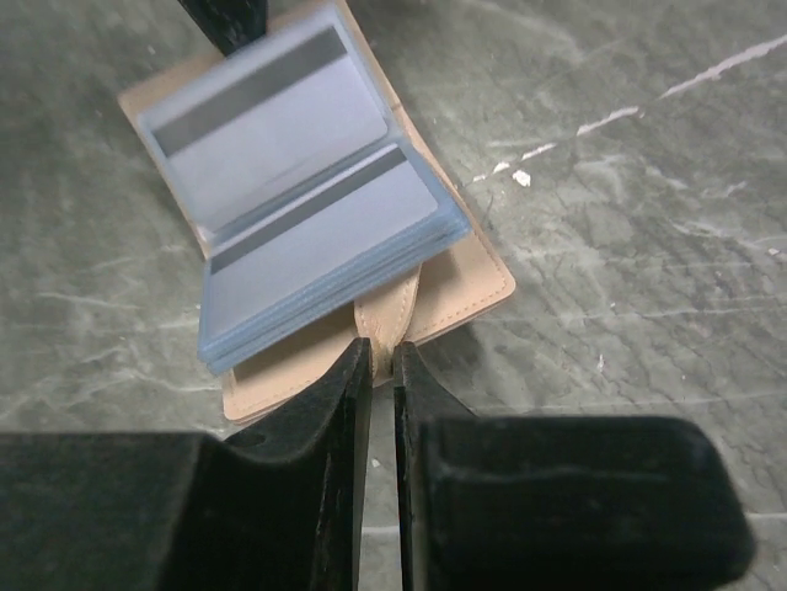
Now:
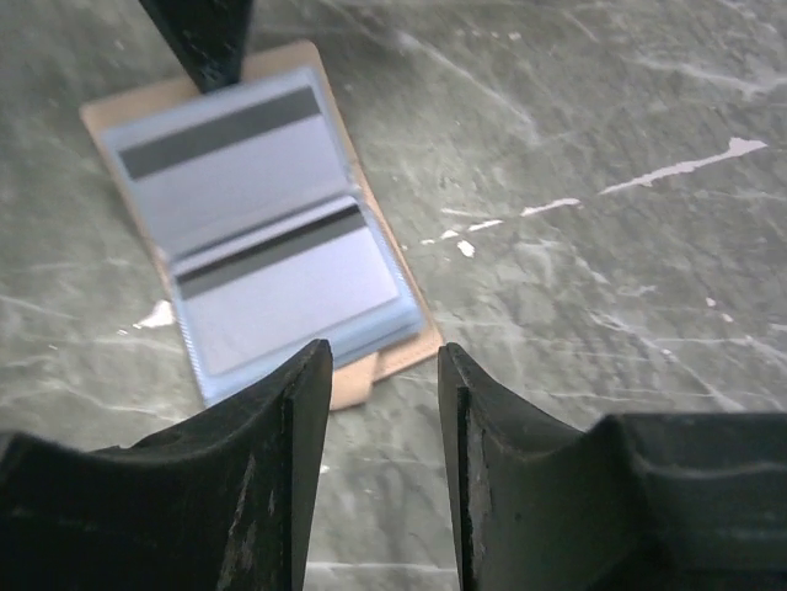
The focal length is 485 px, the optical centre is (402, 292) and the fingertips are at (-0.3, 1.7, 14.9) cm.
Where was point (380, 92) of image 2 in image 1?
[406, 42]
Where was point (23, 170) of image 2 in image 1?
[78, 179]
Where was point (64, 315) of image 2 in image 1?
[129, 307]
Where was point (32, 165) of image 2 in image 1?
[85, 173]
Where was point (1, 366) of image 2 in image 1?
[78, 362]
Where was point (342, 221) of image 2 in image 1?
[383, 160]
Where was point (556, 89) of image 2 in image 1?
[592, 2]
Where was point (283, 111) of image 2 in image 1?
[309, 57]
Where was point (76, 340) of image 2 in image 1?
[143, 328]
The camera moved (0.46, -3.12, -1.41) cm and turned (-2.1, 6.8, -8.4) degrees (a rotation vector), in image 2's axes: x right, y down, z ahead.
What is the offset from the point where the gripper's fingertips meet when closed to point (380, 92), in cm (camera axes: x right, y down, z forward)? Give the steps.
In image 1: (406, 42)
Lens distortion: small
Corrected for the turn = (406, 42) rotated by (2.1, -6.8, 8.4) degrees = (387, 18)
Parallax in y = 18 - 92 = -74 px
Pixels from centre = 18 - 292 = -274 px
Depth = (focal length × move down - pixels from centre × move ahead) / parallax = (485 × (-3.12) - (-274) × (-1.41)) / (-74) = (-1513.2 - 386.34) / (-74) = -1899.54 / (-74) = 25.7 cm
Right of the camera = (x - centre x) × depth / focal length = (380 - 402) × 25.7 / 485 = -1.2 cm
Down from the camera = (y - centre y) × depth / focal length = (92 - 292) × 25.7 / 485 = -10.6 cm
From the fingertips = (right, down, depth) - fingertips = (-1.2, -10.6, 25.7) - (-0.3, 1.7, 14.9) = (-0.9, -12.3, 10.8) cm
Is that point where the fingertips would close? no
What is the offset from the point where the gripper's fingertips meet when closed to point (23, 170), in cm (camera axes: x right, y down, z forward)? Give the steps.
In image 1: (78, 179)
Lens distortion: small
Corrected for the turn = (78, 179) rotated by (2.1, -6.8, 8.4) degrees = (7, 93)
Parallax in y = 93 - 170 = -77 px
Pixels from centre = 93 - 292 = -199 px
Depth = (focal length × move down - pixels from centre × move ahead) / parallax = (485 × (-3.12) - (-199) × (-1.41)) / (-77) = (-1513.2 - 280.59) / (-77) = -1793.79 / (-77) = 23.3 cm
Right of the camera ≈ -18.5 cm
Down from the camera ≈ -5.9 cm
From the fingertips = (right, down, depth) - fingertips = (-18.5, -5.9, 23.3) - (-0.3, 1.7, 14.9) = (-18.2, -7.6, 8.4) cm
Is that point where the fingertips would close? no
